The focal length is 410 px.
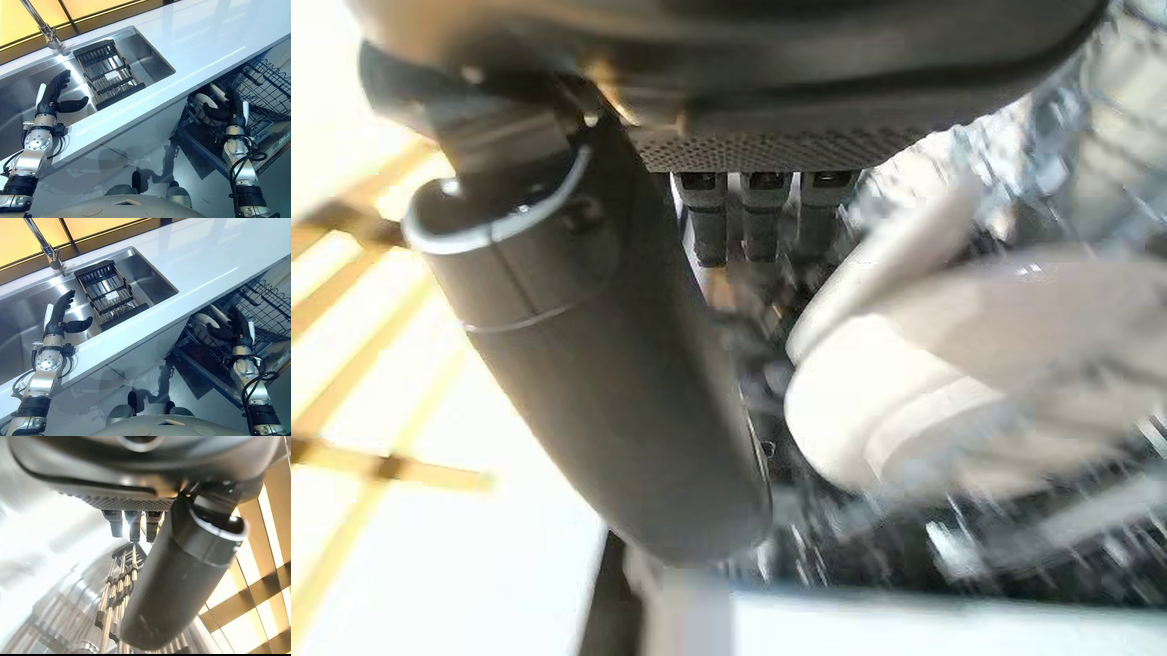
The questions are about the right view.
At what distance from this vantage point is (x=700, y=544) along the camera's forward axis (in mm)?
96

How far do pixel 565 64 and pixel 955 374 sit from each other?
228mm

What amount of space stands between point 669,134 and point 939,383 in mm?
207

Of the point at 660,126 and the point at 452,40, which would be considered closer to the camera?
the point at 452,40

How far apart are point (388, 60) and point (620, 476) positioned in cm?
6.4

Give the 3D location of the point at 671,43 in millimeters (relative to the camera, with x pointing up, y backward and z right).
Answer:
(31, -43, -6)

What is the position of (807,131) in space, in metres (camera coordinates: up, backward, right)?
(0.033, -0.064, 0.012)

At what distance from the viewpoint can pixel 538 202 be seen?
4.7 cm

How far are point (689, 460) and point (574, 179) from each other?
0.174 ft

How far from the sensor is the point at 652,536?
0.293 feet

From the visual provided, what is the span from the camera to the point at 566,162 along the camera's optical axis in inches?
1.89

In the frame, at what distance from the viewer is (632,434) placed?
0.069 meters

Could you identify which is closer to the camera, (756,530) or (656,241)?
(656,241)

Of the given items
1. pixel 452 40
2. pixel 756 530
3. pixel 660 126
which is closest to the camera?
pixel 452 40

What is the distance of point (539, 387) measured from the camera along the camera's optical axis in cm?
6.0

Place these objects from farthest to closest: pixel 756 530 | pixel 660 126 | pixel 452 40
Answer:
1. pixel 756 530
2. pixel 660 126
3. pixel 452 40

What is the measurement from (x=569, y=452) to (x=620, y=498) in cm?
1.6

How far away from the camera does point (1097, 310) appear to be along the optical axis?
0.208 m

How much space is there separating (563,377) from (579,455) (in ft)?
0.059

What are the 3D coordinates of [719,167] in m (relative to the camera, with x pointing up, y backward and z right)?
(0.035, -0.082, -0.002)

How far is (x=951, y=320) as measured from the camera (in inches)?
8.42

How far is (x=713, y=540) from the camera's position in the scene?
9.7cm
